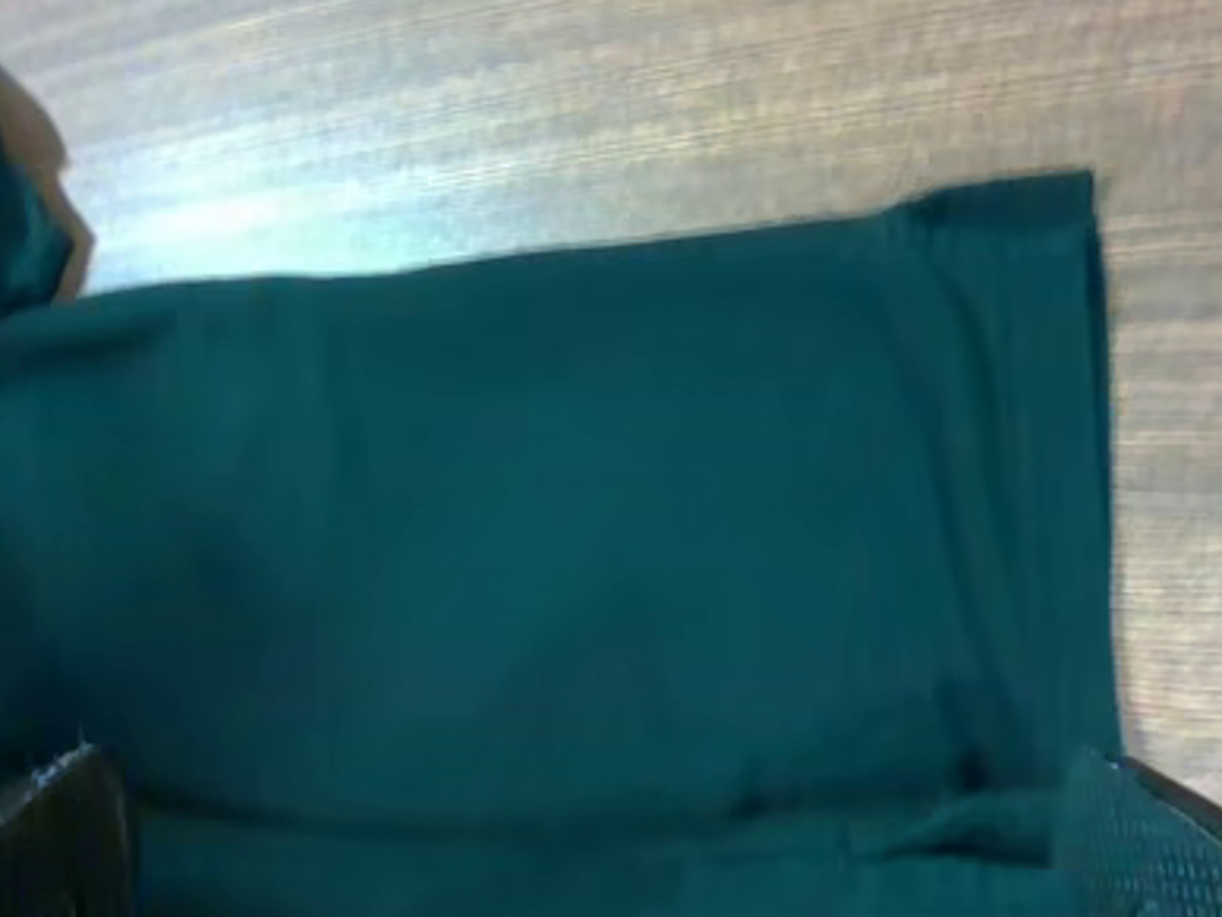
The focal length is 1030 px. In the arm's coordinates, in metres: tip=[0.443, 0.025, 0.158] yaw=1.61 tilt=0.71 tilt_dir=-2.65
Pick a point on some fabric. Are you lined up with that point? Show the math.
Fabric: pixel (543, 571)
Where the gripper would land if it went straight down: (862, 696)
Gap right in the picture ≈ -0.087 m
Gap up in the picture ≈ 0.031 m
Picture right, in the arm's axes = (cos(yaw), sin(yaw)) = (cos(1.61), sin(1.61)) = (-0.039, 0.999)
Picture up, in the arm's axes = (-sin(yaw), cos(yaw)) = (-0.999, -0.039)
Move = gap right × picture right + gap up × picture up = -0.087 × (-0.039, 0.999) + 0.031 × (-0.999, -0.039) = (-0.028, -0.088) m
Target = tip + move = (0.443, 0.025) + (-0.028, -0.088) = (0.415, -0.063) m
Length of the move = √((-0.028)² + (-0.088)²) = 0.092 m
Lined up (within 0.02 m)? 0.092 ≥ 0.02, so no
